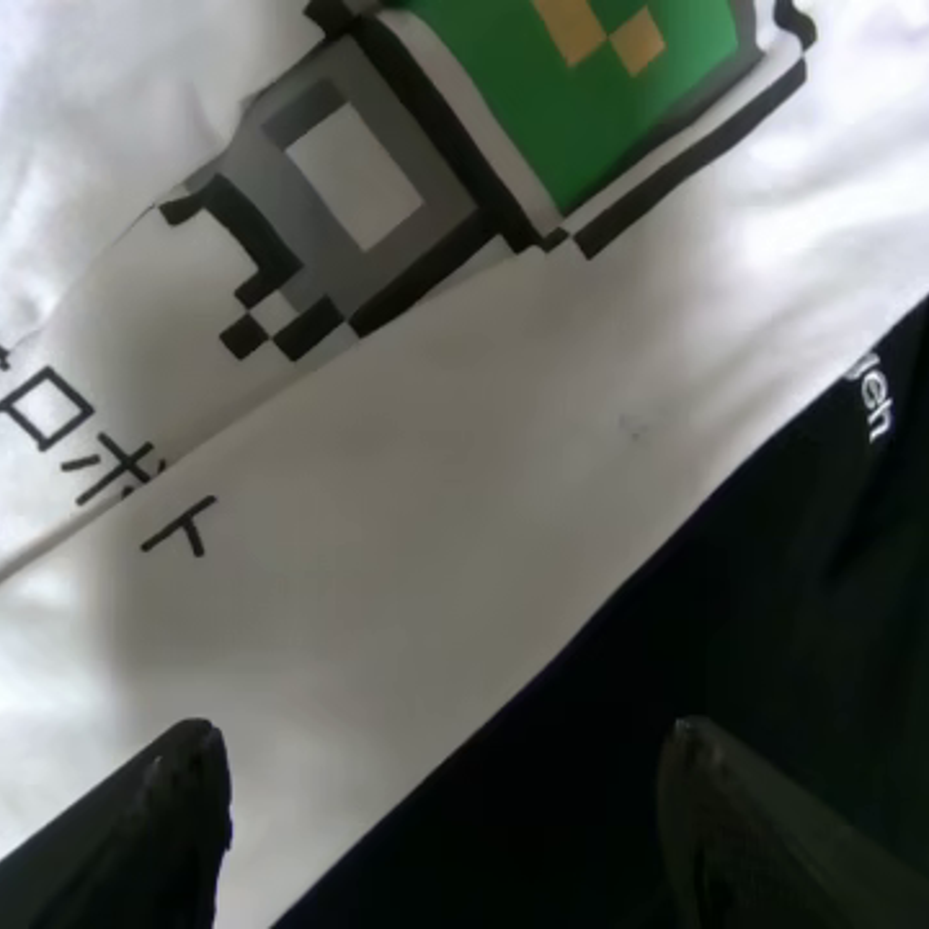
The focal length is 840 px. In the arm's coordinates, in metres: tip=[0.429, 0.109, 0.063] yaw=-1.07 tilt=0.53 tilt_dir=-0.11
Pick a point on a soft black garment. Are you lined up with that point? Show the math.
Soft black garment: at (834, 618)
Going straight down, the gripper lands at: (344, 648)
Gap right in the picture ~ 0.106 m
Gap up in the picture ~ -0.001 m
Picture right, in the arm's axes = (cos(yaw), sin(yaw)) = (cos(-1.07), sin(-1.07)) = (0.480, -0.877)
Picture up, in the arm's axes = (-sin(yaw), cos(yaw)) = (0.877, 0.480)
Move = gap right * picture right + gap up * picture up = 0.106 * (0.480, -0.877) + (-0.001) * (0.877, 0.480) = (0.050, -0.093) m
Target = tip + move = (0.429, 0.109) + (0.050, -0.093) = (0.479, 0.016) m
Length of the move = sqrt(0.050**2 + (-0.093)**2) = 0.106 m
Lined up (within 0.02 m)? 0.106 >= 0.02, so no
